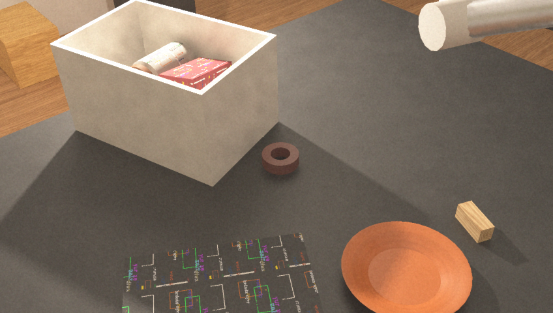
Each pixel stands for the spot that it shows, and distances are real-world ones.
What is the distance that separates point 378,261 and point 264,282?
0.513 ft

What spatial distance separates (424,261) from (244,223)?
0.256m

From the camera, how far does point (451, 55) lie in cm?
118.4

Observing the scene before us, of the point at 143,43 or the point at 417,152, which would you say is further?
the point at 143,43

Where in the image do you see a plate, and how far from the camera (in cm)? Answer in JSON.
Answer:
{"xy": [406, 269], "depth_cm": 74.5}

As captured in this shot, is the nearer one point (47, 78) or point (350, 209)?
point (350, 209)

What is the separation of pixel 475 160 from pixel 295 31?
539 mm

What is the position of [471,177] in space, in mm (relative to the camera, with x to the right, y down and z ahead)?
(306, 33, 888)

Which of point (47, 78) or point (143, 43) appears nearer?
point (143, 43)

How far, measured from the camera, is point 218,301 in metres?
0.702

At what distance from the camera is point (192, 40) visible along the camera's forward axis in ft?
3.288

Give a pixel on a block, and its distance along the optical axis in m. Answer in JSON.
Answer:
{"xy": [474, 222], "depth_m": 0.781}

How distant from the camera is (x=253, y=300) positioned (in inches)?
27.64

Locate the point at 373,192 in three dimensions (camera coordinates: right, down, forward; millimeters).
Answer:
(149, 55, 866)

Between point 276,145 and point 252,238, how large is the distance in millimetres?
191

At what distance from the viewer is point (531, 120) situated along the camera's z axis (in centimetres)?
100.1

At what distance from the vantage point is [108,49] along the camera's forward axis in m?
1.001

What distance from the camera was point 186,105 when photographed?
2.644ft

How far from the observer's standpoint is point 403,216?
826mm
